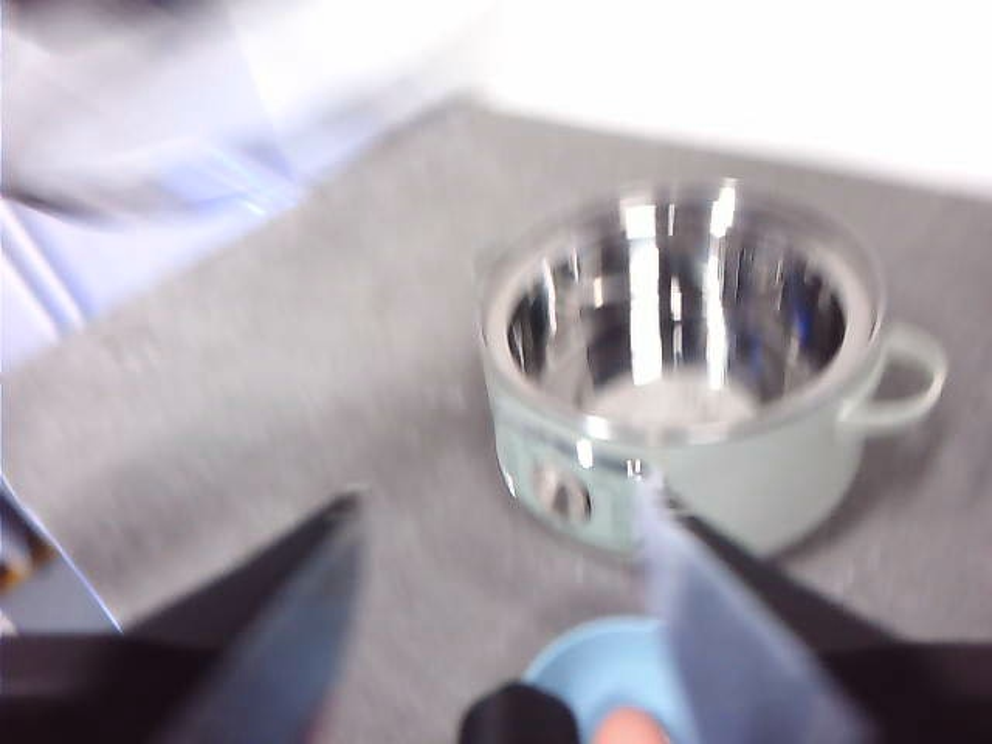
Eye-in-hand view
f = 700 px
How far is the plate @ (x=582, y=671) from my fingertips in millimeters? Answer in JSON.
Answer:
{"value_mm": 276}
